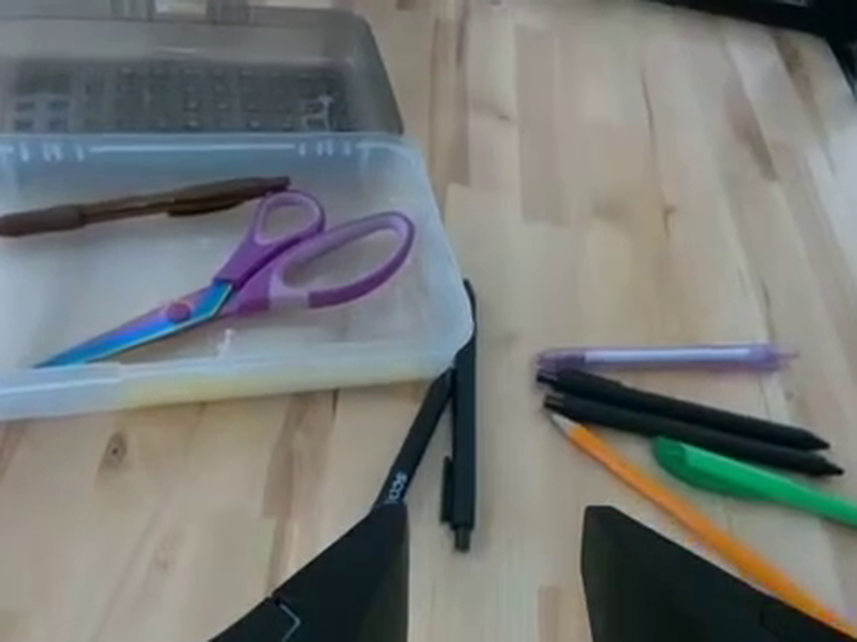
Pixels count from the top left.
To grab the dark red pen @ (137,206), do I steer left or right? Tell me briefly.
The dark red pen @ (137,206) lies to the gripper's left.
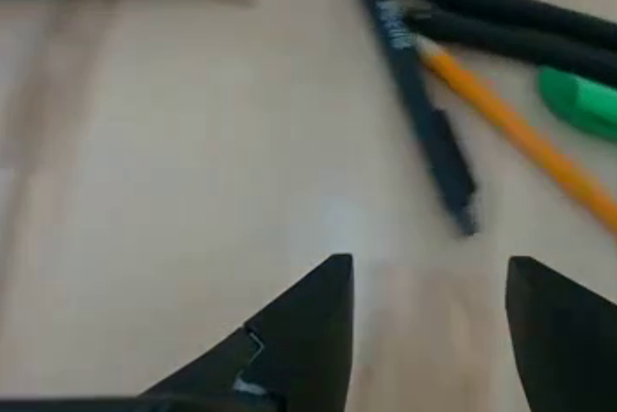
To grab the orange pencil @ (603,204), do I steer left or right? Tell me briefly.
The orange pencil @ (603,204) lies to the gripper's right.
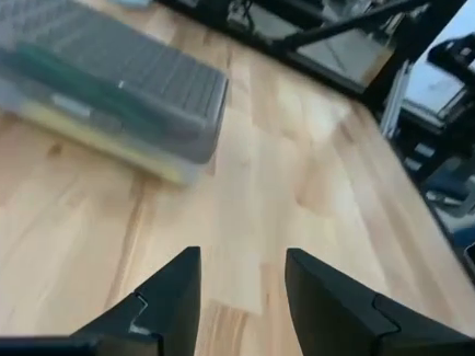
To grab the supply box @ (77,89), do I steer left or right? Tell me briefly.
The supply box @ (77,89) lies to the gripper's left.
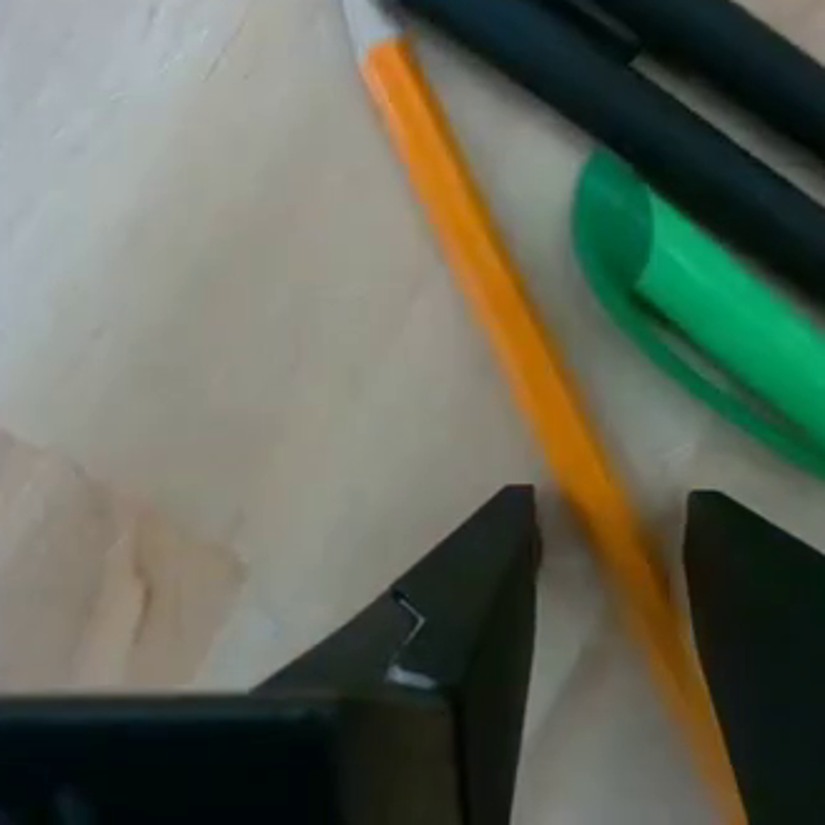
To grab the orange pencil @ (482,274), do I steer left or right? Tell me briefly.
The orange pencil @ (482,274) lies to the gripper's left.
